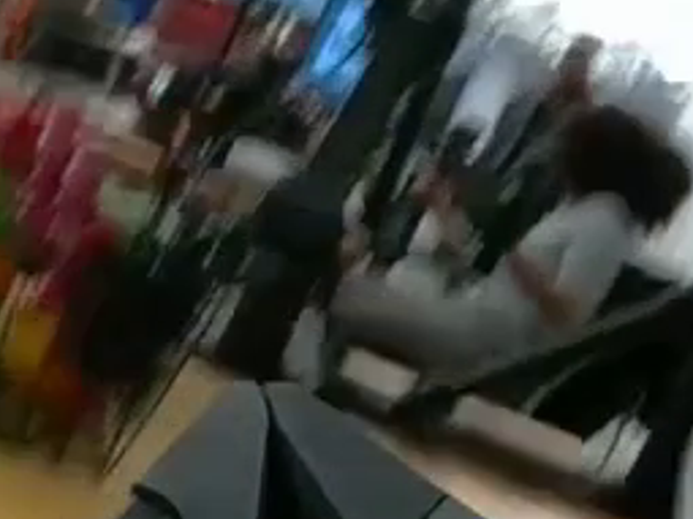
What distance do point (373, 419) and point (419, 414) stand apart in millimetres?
40

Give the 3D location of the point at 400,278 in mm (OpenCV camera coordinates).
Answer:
(44, 17, 800)

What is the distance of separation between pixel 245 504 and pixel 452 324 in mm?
762

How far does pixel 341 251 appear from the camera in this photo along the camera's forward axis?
738 millimetres

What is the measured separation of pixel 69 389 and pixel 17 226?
0.326 feet

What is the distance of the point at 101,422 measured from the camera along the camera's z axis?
0.506m

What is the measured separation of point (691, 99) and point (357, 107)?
15.280ft

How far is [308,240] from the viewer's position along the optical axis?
0.731 metres

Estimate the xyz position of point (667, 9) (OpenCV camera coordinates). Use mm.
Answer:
(1609, -1280, 4859)

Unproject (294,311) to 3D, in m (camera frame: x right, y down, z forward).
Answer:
(-0.047, 0.044, 0.757)

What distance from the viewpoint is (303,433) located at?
0.089 metres

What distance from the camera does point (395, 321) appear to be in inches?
31.66

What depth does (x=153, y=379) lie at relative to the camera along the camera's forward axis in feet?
1.671

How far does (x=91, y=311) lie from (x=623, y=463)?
0.547 m

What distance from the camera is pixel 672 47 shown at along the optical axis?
193.33 inches

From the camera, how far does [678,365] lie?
80.3cm

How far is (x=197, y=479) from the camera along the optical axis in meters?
0.075

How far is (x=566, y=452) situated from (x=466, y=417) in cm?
11.5
